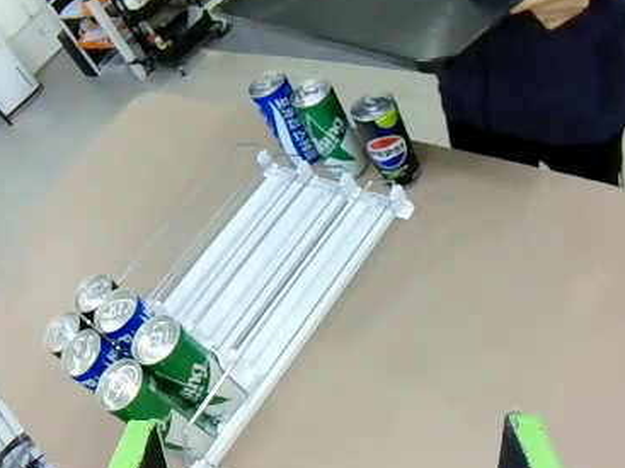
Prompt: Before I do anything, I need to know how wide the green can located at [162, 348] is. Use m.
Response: 0.055 m.

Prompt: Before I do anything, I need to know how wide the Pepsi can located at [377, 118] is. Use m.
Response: 0.048 m.

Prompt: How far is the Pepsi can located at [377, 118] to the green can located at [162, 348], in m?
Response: 0.327 m.

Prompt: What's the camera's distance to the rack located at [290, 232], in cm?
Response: 75.3 cm.

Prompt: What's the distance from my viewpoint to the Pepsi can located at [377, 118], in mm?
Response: 659 mm.

